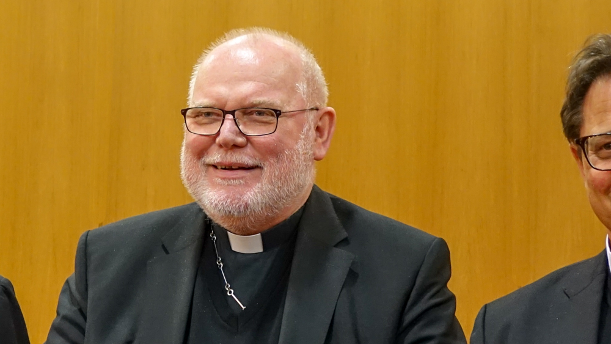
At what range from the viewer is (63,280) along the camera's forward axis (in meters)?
3.89

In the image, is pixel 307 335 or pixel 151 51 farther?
pixel 151 51

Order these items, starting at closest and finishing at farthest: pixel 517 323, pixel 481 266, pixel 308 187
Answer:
pixel 517 323 < pixel 308 187 < pixel 481 266

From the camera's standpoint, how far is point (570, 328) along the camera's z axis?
2063 millimetres

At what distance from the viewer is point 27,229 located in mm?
3869

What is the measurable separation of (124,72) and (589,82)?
2257 mm

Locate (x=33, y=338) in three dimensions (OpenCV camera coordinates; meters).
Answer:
(-1.14, 0.70, 3.90)

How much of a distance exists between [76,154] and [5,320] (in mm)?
1377

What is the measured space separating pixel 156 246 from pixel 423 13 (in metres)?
1.83

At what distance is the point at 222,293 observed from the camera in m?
2.44

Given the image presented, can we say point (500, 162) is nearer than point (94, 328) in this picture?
No

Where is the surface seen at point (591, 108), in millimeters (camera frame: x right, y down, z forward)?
(613, -136, 2080)

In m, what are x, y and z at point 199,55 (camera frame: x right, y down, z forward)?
(-0.44, -0.48, 3.89)

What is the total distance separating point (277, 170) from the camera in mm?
2427

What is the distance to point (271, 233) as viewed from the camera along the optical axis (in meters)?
2.51

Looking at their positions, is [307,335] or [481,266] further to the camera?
[481,266]

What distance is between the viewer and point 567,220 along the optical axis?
3.85 metres

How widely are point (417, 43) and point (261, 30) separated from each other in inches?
55.6

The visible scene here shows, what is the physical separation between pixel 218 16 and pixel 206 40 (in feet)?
0.37

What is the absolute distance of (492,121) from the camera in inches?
152

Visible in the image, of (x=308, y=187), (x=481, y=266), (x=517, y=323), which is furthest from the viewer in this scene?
(x=481, y=266)

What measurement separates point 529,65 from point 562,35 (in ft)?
0.57

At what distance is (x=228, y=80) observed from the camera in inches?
95.3
